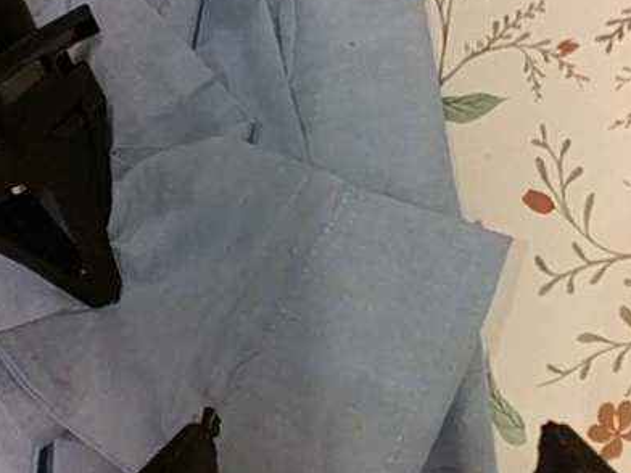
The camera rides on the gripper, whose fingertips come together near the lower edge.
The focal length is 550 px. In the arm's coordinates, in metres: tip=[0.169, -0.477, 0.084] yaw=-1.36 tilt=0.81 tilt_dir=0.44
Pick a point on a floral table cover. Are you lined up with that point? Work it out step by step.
Floral table cover: at (591, 121)
Where the gripper would land if it went straight down: (421, 421)
Offset right in the image ≈ 0.061 m
Offset up in the image ≈ 0.096 m
Image right, in the arm's axes = (cos(yaw), sin(yaw)) = (cos(-1.36), sin(-1.36)) = (0.209, -0.978)
Image up, in the arm's axes = (-sin(yaw), cos(yaw)) = (0.978, 0.209)
Move = offset right * image right + offset up * image up = 0.061 * (0.209, -0.978) + 0.096 * (0.978, 0.209) = (0.107, -0.040) m
New position = tip + move = (0.169, -0.477) + (0.107, -0.040) = (0.276, -0.517) m
Distance to move = sqrt(0.107^2 + (-0.040)^2) = 0.114 m
Lined up (within 0.02 m)? 0.114 >= 0.02, so no
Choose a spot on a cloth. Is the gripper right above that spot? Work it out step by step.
Cloth: at (311, 285)
Where the gripper would land if it went straight down: (421, 421)
Offset right in the image ≈ -0.034 m
Offset up in the image ≈ 0.041 m
Image right, in the arm's axes = (cos(yaw), sin(yaw)) = (cos(-1.36), sin(-1.36)) = (0.209, -0.978)
Image up, in the arm's axes = (-sin(yaw), cos(yaw)) = (0.978, 0.209)
Move = offset right * image right + offset up * image up = -0.034 * (0.209, -0.978) + 0.041 * (0.978, 0.209) = (0.033, 0.042) m
New position = tip + move = (0.169, -0.477) + (0.033, 0.042) = (0.202, -0.435) m
Distance to move = sqrt(0.033^2 + 0.042^2) = 0.053 m
Lined up (within 0.02 m)? 0.053 >= 0.02, so no
